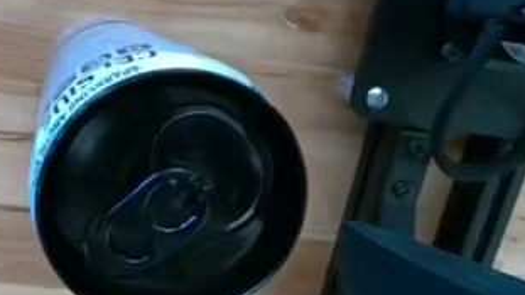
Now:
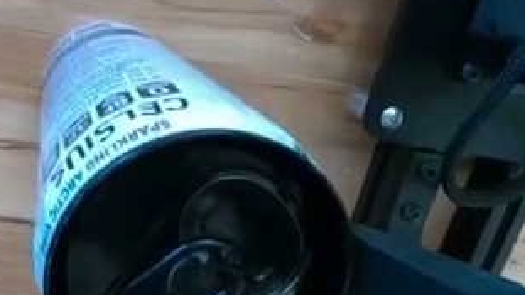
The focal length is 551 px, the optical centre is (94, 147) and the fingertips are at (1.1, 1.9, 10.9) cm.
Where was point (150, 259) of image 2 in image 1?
[127, 187]
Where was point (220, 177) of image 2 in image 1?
[185, 112]
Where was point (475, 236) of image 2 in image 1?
[470, 212]
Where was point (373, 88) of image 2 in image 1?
[358, 71]
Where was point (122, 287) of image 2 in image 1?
[104, 213]
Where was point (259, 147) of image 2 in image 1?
[217, 84]
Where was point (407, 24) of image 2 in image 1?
[385, 8]
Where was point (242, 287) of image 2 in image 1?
[209, 212]
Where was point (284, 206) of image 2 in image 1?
[242, 136]
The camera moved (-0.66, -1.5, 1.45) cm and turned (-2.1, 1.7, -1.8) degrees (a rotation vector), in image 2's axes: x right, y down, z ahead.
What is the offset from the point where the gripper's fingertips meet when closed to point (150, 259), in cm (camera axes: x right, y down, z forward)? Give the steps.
In image 1: (127, 187)
Lens distortion: small
Corrected for the turn = (127, 187) rotated by (2.1, -1.7, 1.8) degrees = (110, 167)
Parallax in y = 167 - 259 = -92 px
Pixels from centre = 167 - 147 = 20 px
Depth = (focal length * move down - pixels from centre * move ahead) / parallax = (551 * (-1.5) - 20 * 1.45) / (-92) = (-826.5 - 29) / (-92) = -855.5 / (-92) = 9.3 cm
Right of the camera = (x - centre x) * depth / focal length = (150 - 94) * 9.3 / 551 = 0.9 cm
Down from the camera = (y - centre y) * depth / focal length = (259 - 147) * 9.3 / 551 = 1.9 cm
Offset = (right, down, depth) - fingertips = (0.9, 1.9, 9.3) - (1.1, 1.9, 10.9) = (-0.2, 0.0, -1.6) cm
Would closing now pinch that exact spot? yes
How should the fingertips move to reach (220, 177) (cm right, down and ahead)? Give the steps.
In image 1: (185, 112)
Lens distortion: small
Corrected for the turn = (185, 112) rotated by (2.1, -1.7, 1.8) degrees = (170, 94)
Parallax in y = 94 - 177 = -83 px
Pixels from centre = 94 - 147 = -53 px
Depth = (focal length * move down - pixels from centre * move ahead) / parallax = (551 * (-1.5) - (-53) * 1.45) / (-83) = (-826.5 - (-76.85)) / (-83) = -749.65 / (-83) = 9.0 cm
Right of the camera = (x - centre x) * depth / focal length = (220 - 94) * 9.0 / 551 = 2.1 cm
Down from the camera = (y - centre y) * depth / focal length = (177 - 147) * 9.0 / 551 = 0.5 cm
Offset = (right, down, depth) - fingertips = (2.1, 0.5, 9.0) - (1.1, 1.9, 10.9) = (1.0, -1.4, -1.9) cm
Would closing now pinch that exact spot? no
